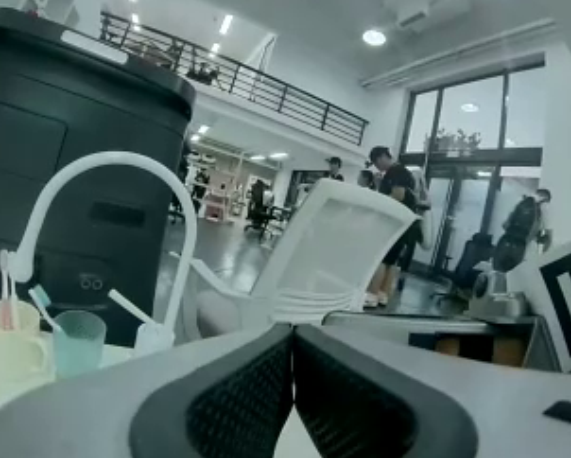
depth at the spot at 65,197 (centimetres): 49
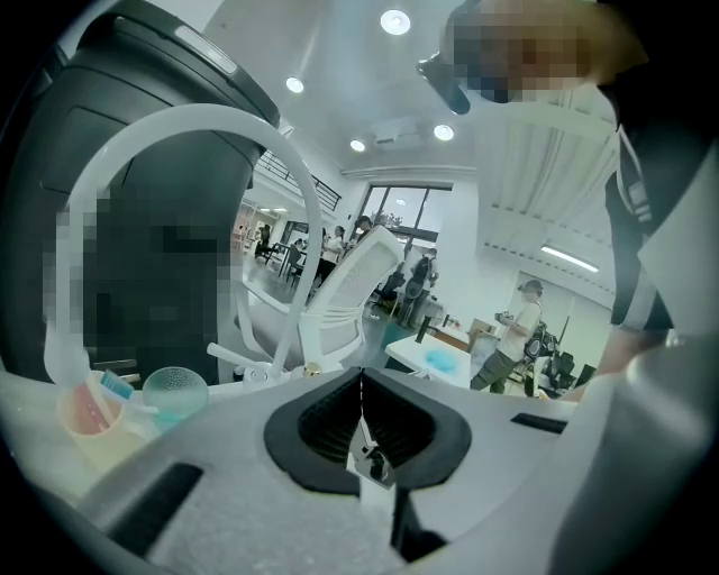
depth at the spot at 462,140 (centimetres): 333
